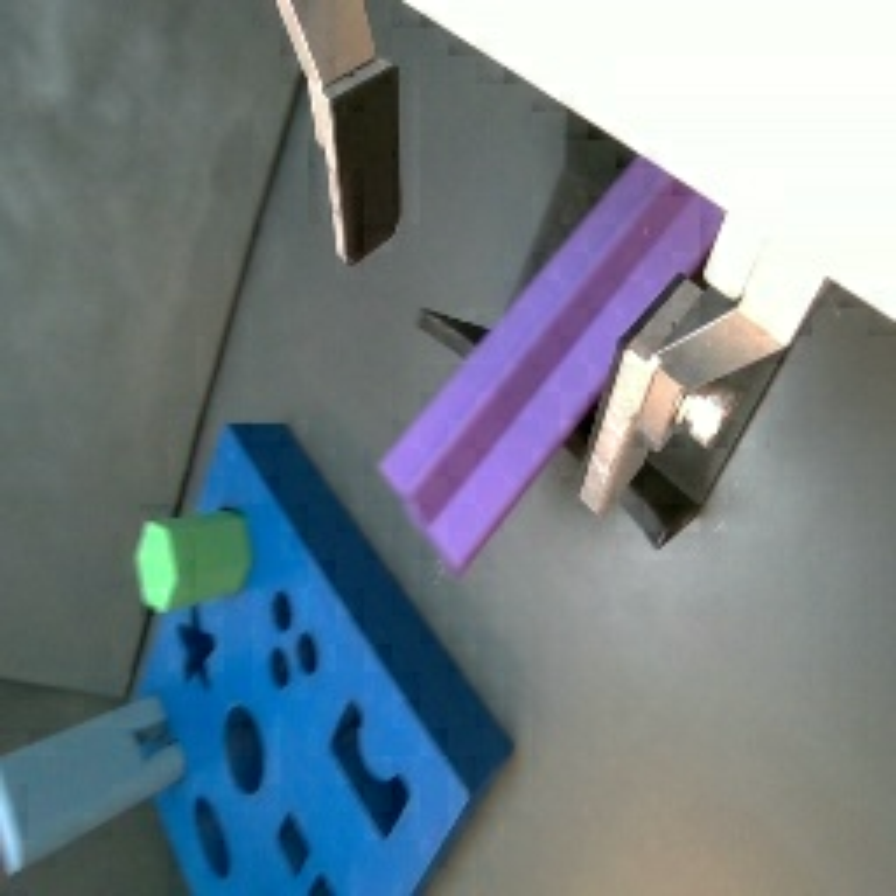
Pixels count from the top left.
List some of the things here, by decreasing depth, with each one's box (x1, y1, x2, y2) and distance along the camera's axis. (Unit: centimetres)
blue shape sorting board: [140, 424, 511, 896]; 30.8 cm
green hexagonal peg: [136, 511, 252, 612]; 30.6 cm

